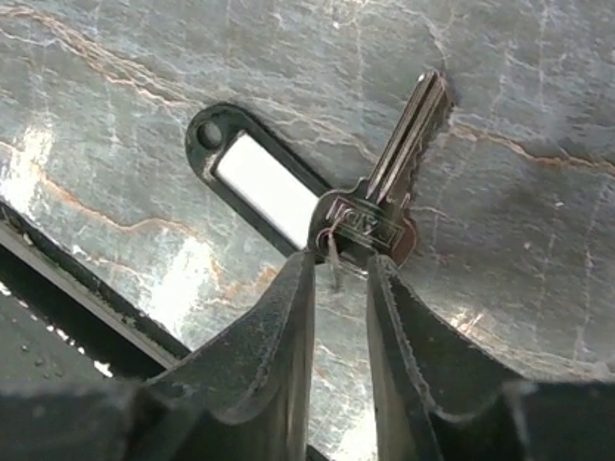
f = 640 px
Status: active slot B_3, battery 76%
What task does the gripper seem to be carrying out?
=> It seems to be reaching for a set of keys with a tag, to pick it up.
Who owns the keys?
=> Can't tell from the photo.
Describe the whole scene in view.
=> A few metal keys and a dark tag with a blank white label lie on a grey, stone-patterned surface with brownish veins. Two dark gripper fingers reach in from the bottom edge. A black edge and a dark grey area are visible at the lower left.
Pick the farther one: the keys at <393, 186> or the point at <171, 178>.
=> the point at <171, 178>
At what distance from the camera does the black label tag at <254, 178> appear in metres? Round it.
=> about 0.16 m
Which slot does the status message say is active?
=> The active slot is B_3.
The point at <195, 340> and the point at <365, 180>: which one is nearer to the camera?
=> the point at <365, 180>
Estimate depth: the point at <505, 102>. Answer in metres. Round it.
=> about 0.13 m
